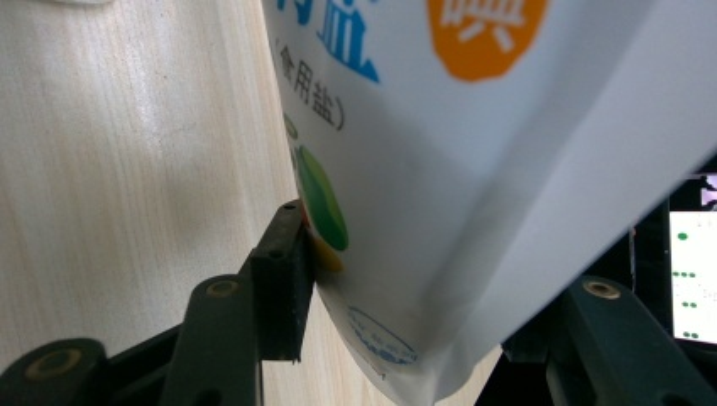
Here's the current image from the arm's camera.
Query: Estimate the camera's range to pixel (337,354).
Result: Maybe 22.8 cm.
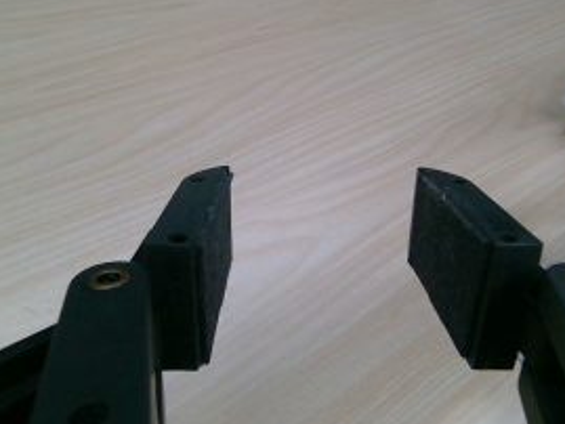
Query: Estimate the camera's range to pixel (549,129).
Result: Maybe 34.8 cm.
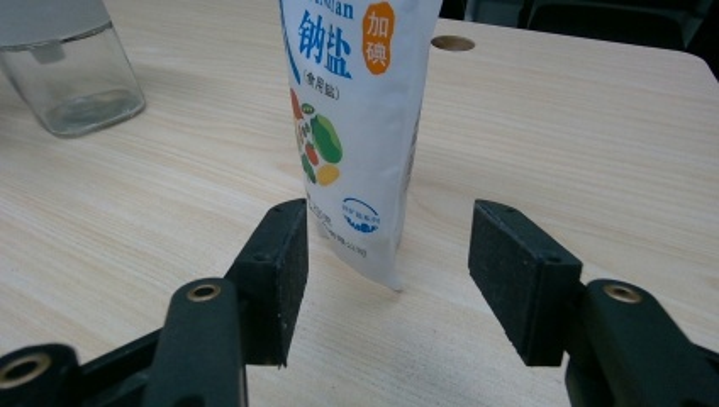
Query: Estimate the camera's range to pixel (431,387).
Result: Maybe 14.4 cm.
